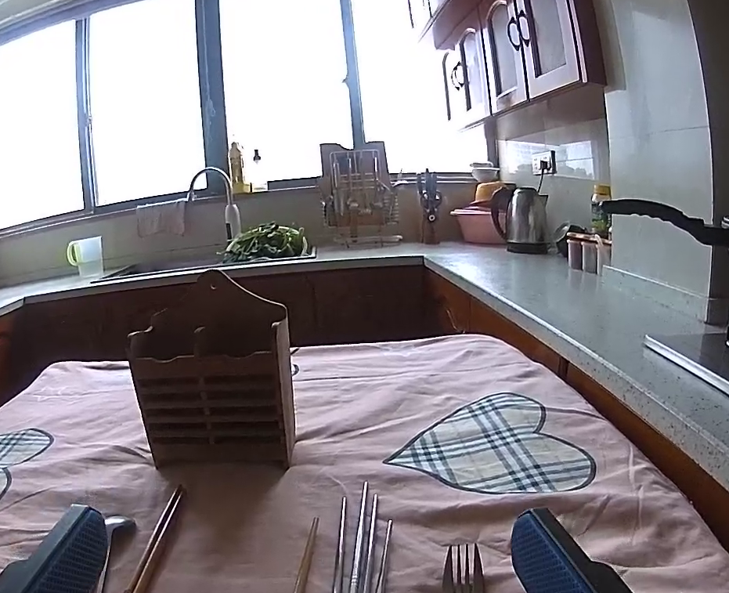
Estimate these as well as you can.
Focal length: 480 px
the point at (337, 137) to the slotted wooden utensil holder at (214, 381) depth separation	1.77 metres
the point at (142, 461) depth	0.44 metres
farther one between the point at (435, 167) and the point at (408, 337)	The point at (435, 167)
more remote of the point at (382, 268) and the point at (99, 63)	The point at (99, 63)
